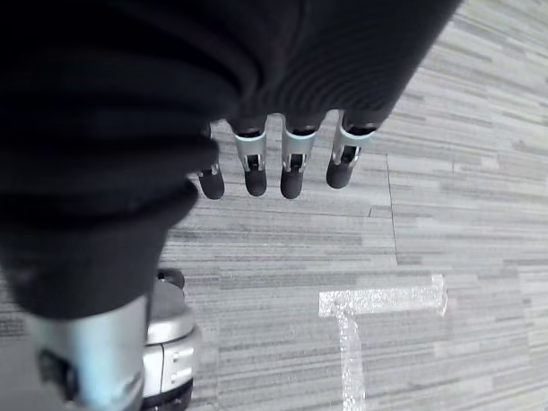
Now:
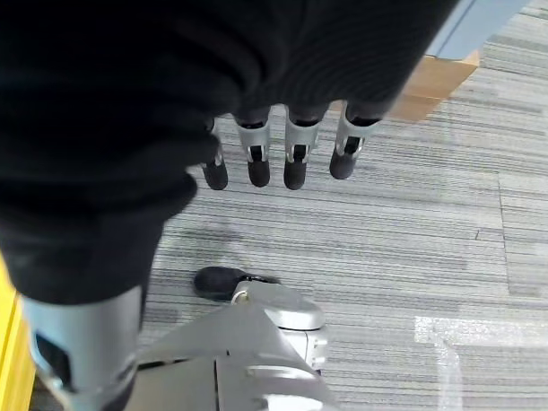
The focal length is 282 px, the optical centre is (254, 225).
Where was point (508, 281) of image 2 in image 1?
[396, 252]
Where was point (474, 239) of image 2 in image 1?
[367, 216]
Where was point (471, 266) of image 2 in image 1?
[365, 241]
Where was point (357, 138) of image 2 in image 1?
on the gripper
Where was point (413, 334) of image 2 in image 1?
[317, 309]
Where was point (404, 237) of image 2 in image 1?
[307, 217]
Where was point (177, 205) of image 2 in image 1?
on the gripper
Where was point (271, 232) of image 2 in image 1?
hidden
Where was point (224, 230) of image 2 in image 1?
hidden
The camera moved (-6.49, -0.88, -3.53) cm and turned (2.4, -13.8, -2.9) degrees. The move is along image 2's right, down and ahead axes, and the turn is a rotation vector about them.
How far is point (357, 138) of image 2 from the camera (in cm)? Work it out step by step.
Match in image 1: it moves with the camera, so can't triangulate
Estimated depth ≈ 14.4 cm
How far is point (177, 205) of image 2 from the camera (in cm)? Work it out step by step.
Match in image 1: it moves with the camera, so can't triangulate
Estimated depth ≈ 6.7 cm
